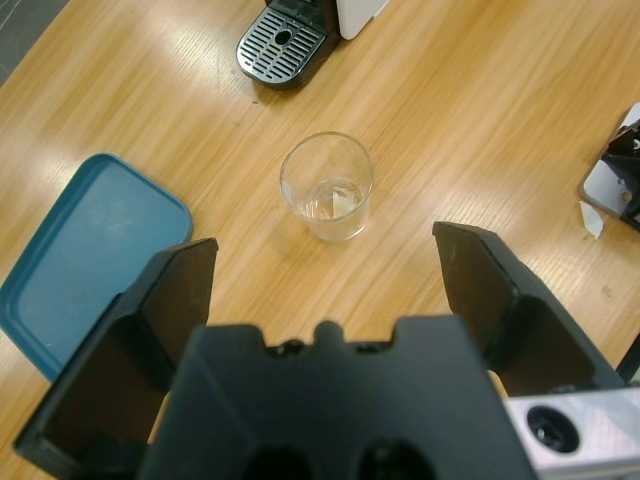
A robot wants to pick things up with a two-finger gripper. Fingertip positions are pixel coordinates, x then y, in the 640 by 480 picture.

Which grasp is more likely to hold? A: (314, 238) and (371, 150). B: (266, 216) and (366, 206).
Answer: A

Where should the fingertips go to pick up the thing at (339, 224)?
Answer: [[279, 204], [381, 169]]

